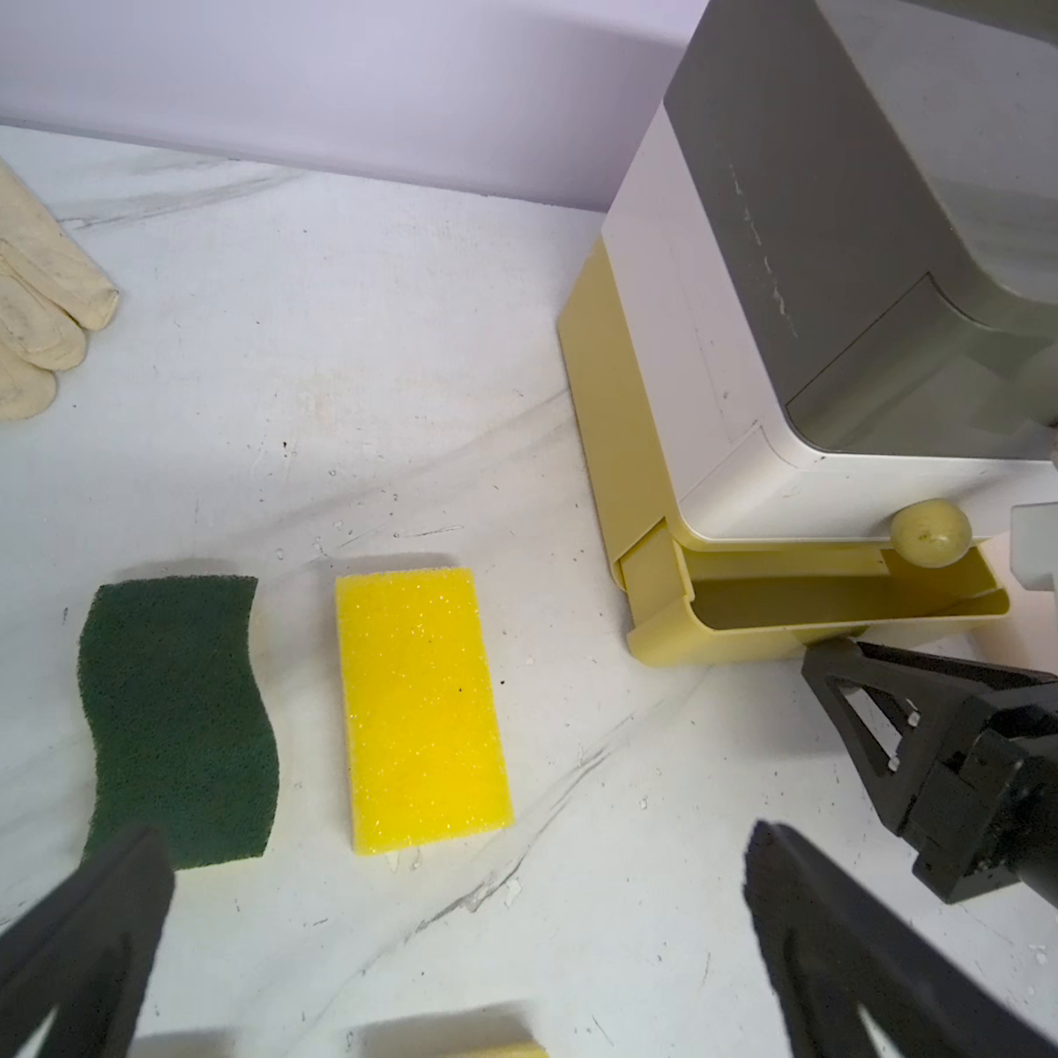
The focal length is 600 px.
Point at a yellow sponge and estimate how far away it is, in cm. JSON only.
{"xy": [428, 773], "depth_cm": 25.9}
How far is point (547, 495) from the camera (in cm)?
35.9
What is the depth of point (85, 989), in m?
0.077
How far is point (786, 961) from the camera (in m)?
0.085
